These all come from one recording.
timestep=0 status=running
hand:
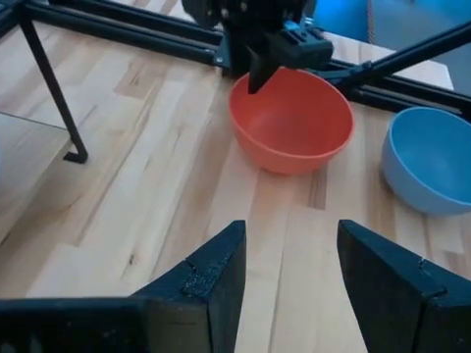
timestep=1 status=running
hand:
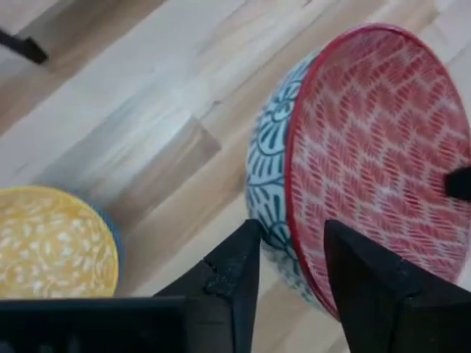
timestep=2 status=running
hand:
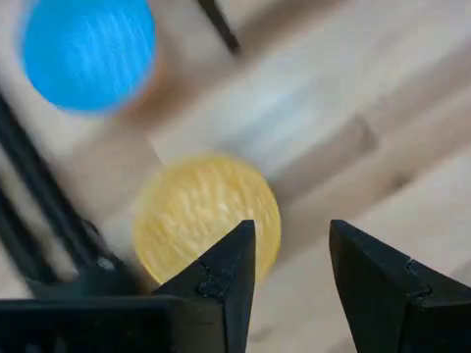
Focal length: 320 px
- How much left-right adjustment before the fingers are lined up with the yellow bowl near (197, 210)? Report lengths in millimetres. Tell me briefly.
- Close to 73 millimetres left.
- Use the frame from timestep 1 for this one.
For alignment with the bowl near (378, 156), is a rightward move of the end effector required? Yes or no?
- Yes
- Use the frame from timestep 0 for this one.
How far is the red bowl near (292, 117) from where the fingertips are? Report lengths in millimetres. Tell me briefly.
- approx 343 millimetres
